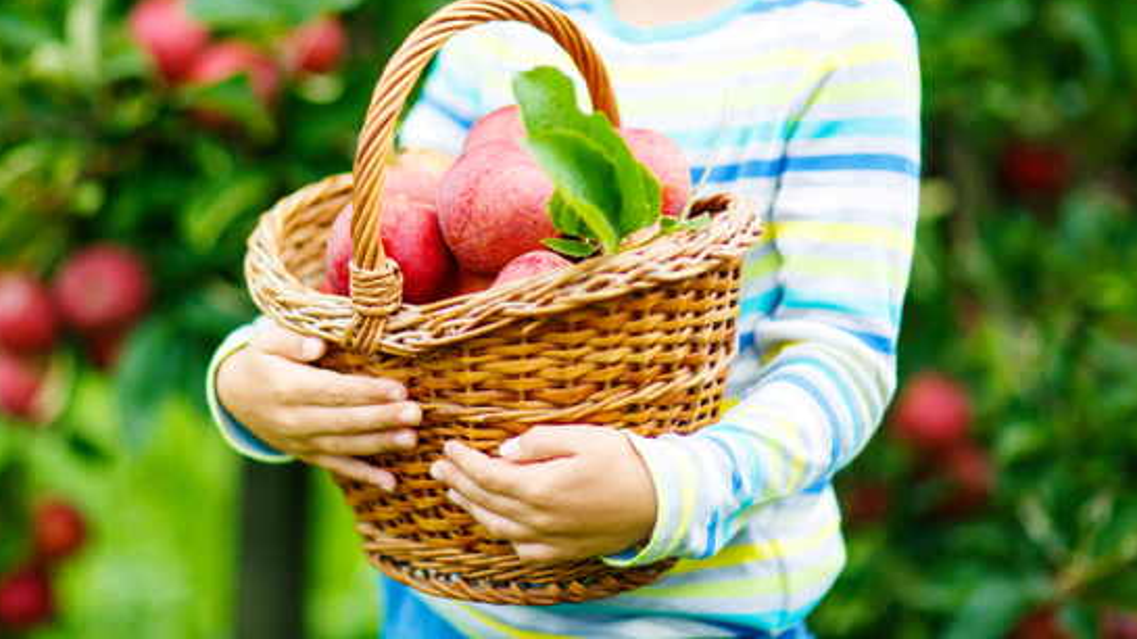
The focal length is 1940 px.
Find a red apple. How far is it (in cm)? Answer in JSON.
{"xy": [495, 207], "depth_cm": 104.3}
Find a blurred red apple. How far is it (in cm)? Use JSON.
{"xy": [103, 289], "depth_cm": 155.0}
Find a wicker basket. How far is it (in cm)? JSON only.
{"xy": [505, 341], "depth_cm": 99.6}
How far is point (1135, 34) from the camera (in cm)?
163.9
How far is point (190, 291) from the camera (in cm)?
156.9
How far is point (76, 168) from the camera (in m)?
1.55
